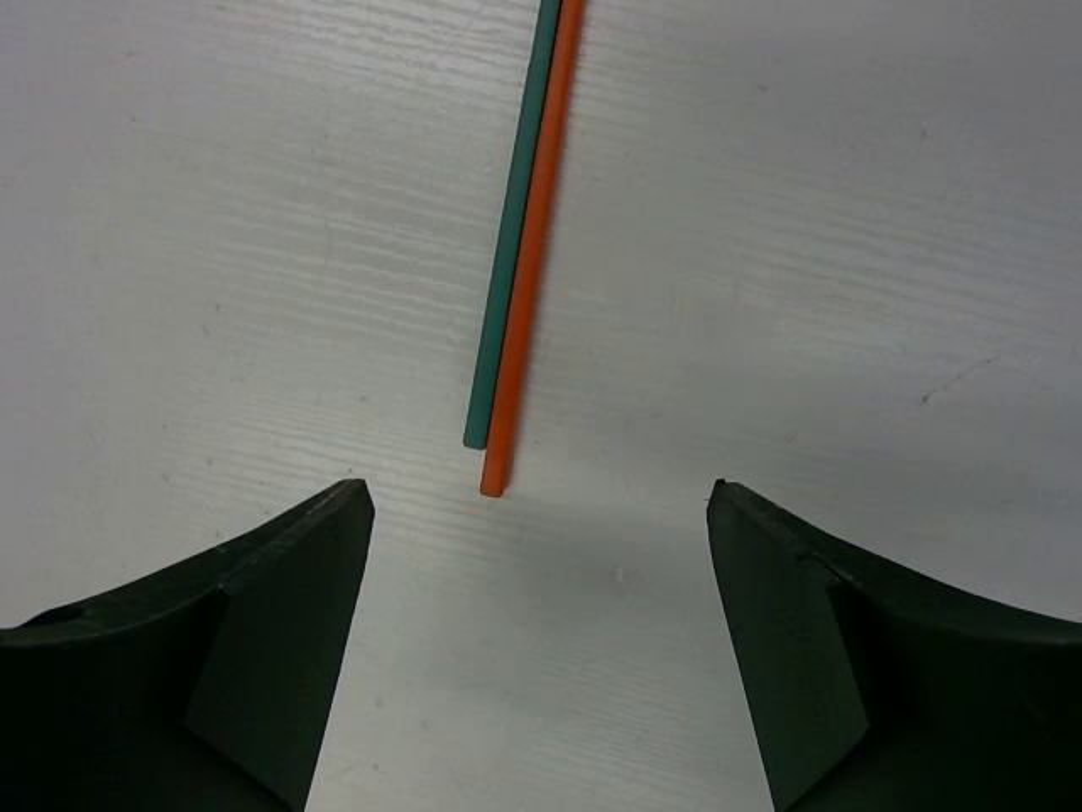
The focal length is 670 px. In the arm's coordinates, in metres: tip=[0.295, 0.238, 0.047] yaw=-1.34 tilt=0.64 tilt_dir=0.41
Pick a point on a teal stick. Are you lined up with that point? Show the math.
Teal stick: pixel (482, 393)
Where the gripper would land if it went straight down: (557, 443)
Error right in the picture ≈ -0.020 m
Error up in the picture ≈ 0.015 m
Picture right, in the arm's axes = (cos(yaw), sin(yaw)) = (cos(-1.34), sin(-1.34)) = (0.229, -0.973)
Picture up, in the arm's axes = (-sin(yaw), cos(yaw)) = (0.973, 0.229)
Move = error right × picture right + error up × picture up = -0.020 × (0.229, -0.973) + 0.015 × (0.973, 0.229) = (0.010, 0.023) m
Goal = tip + move = (0.295, 0.238) + (0.010, 0.023) = (0.305, 0.261) m
Length of the move = √(0.010² + 0.023²) = 0.025 m
Lined up (within 0.02 m)? 0.025 ≥ 0.02, so no
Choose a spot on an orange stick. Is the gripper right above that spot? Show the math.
Orange stick: pixel (558, 100)
Where the gripper would land if it went straight down: (557, 443)
Error right in the picture ≈ 0.001 m
Error up in the picture ≈ 0.091 m
Picture right, in the arm's axes = (cos(yaw), sin(yaw)) = (cos(-1.34), sin(-1.34)) = (0.229, -0.973)
Picture up, in the arm's axes = (-sin(yaw), cos(yaw)) = (0.973, 0.229)
Move = error right × picture right + error up × picture up = 0.001 × (0.229, -0.973) + 0.091 × (0.973, 0.229) = (0.089, 0.020) m
Goal = tip + move = (0.295, 0.238) + (0.089, 0.020) = (0.384, 0.258) m
Length of the move = √(0.089² + 0.020²) = 0.091 m
Lined up (within 0.02 m)? 0.091 ≥ 0.02, so no
